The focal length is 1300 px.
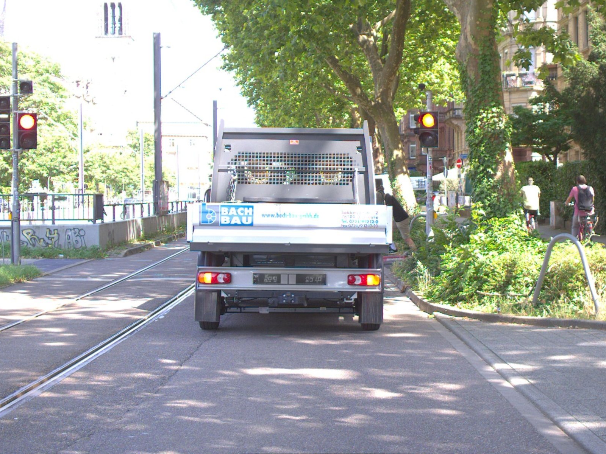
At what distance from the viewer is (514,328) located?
567 inches

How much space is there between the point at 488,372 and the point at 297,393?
205cm

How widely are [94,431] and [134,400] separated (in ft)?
4.02

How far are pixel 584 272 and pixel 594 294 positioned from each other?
0.92ft

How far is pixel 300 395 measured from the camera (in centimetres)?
1004

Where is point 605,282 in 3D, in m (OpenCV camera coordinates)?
(3.39, 0.62, 14.53)

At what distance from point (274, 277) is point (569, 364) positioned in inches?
130

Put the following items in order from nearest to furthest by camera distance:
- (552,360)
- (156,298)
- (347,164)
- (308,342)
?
(552,360) → (308,342) → (347,164) → (156,298)

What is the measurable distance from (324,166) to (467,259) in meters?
2.39

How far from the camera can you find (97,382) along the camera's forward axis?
10.5 metres

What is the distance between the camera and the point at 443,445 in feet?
26.1

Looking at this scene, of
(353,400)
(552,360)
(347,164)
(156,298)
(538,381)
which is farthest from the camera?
(156,298)

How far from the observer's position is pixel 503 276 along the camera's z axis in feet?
51.7

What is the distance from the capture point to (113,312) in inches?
652

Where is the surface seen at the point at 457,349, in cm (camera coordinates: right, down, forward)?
(153, 120, 1284)

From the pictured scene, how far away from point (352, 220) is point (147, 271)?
13.0 meters

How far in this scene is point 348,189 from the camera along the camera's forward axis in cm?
1544

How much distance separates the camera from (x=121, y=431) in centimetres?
838

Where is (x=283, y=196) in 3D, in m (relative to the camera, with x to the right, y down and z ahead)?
(-0.24, -0.36, 15.42)

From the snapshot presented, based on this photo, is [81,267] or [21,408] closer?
[21,408]

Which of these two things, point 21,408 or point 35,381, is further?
point 35,381

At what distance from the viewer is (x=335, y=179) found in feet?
50.7

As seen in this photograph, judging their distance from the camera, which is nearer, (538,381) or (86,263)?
(538,381)
